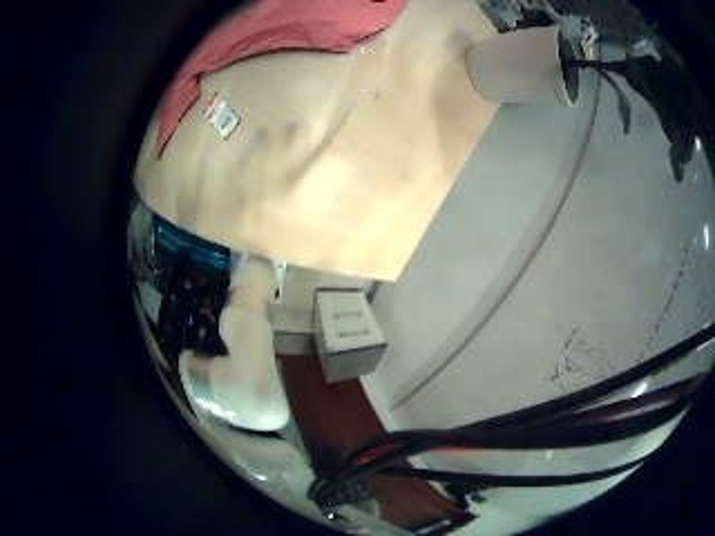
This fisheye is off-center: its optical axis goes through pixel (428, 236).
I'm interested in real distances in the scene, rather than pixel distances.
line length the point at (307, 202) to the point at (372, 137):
0.16 meters
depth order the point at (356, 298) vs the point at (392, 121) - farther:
the point at (356, 298)
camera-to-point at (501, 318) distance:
0.63 meters
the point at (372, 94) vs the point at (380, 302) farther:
the point at (380, 302)
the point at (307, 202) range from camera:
0.25 meters
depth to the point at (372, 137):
0.26 meters
